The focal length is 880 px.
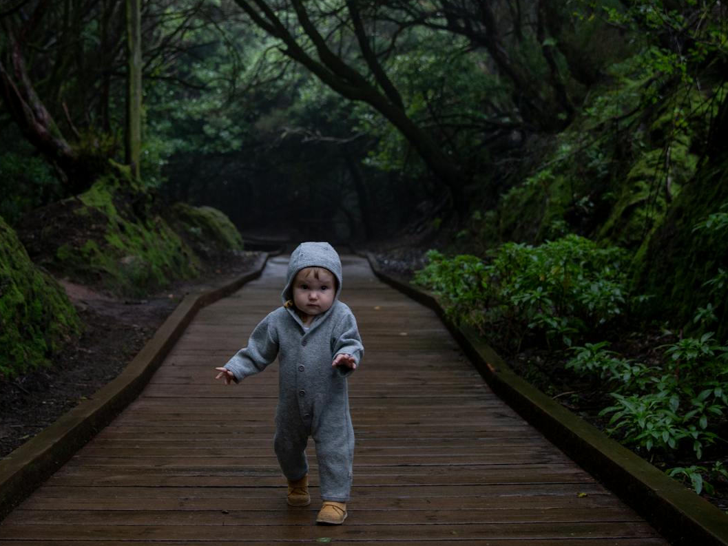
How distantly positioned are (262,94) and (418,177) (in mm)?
8154

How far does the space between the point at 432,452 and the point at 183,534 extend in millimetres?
1838

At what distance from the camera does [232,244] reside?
2376 cm

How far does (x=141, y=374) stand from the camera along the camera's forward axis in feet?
21.9

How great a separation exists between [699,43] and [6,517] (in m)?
5.72

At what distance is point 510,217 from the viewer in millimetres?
14555

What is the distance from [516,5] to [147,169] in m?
8.65

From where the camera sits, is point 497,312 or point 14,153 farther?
point 14,153

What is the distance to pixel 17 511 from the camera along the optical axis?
12.8 ft

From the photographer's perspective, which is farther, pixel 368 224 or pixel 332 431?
pixel 368 224

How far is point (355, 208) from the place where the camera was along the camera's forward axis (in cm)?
4100

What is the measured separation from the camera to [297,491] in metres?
4.03

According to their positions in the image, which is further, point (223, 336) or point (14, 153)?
point (14, 153)

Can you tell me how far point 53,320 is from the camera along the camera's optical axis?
7.54m

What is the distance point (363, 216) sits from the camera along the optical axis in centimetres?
3601

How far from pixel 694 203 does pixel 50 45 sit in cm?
1361

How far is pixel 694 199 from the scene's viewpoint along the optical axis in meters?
7.13

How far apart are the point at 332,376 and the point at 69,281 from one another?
802cm

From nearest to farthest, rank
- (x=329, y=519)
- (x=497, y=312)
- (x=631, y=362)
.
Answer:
(x=329, y=519) < (x=631, y=362) < (x=497, y=312)

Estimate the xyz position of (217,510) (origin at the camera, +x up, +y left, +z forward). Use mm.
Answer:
(-1059, 658, 3979)

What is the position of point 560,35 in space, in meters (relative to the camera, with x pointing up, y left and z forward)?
(4.09, -3.38, 15.06)

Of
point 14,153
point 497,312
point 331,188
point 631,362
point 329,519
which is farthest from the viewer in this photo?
point 331,188

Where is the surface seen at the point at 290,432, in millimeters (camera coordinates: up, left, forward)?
(-701, 328, 3927)
